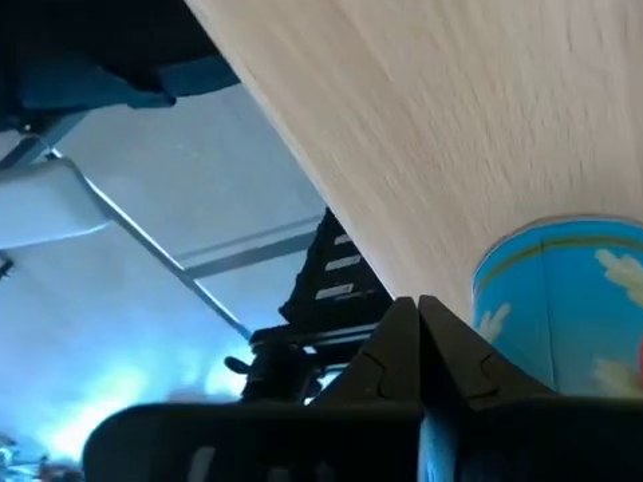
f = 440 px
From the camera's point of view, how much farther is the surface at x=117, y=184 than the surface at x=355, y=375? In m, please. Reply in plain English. My estimate is 1.52 metres.
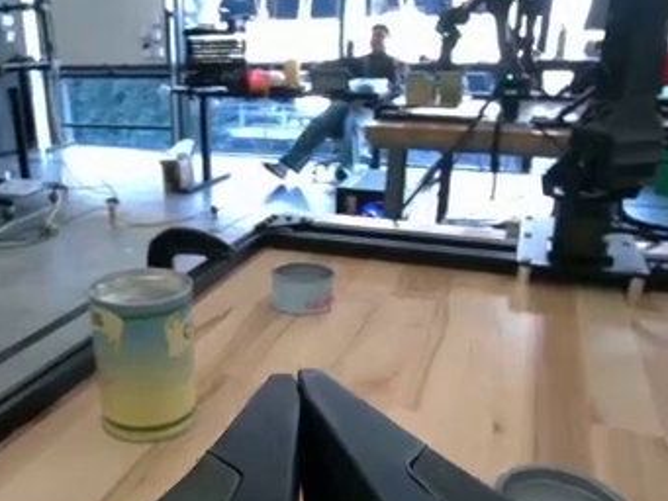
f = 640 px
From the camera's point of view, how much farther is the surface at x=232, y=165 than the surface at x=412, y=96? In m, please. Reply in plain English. My estimate is 2.77 metres.
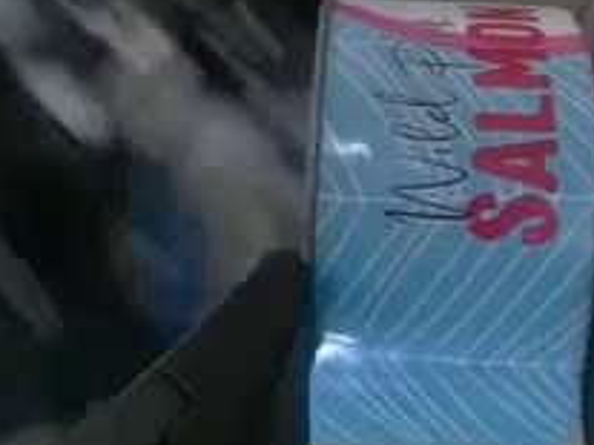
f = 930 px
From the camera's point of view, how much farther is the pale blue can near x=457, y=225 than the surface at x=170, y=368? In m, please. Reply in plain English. My estimate is 0.03 metres.
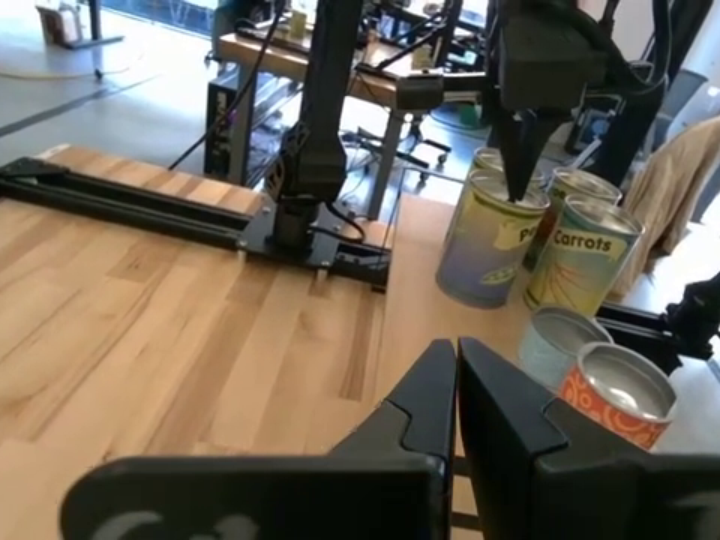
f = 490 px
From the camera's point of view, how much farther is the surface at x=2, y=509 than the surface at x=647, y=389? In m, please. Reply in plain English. My estimate is 0.07 metres.
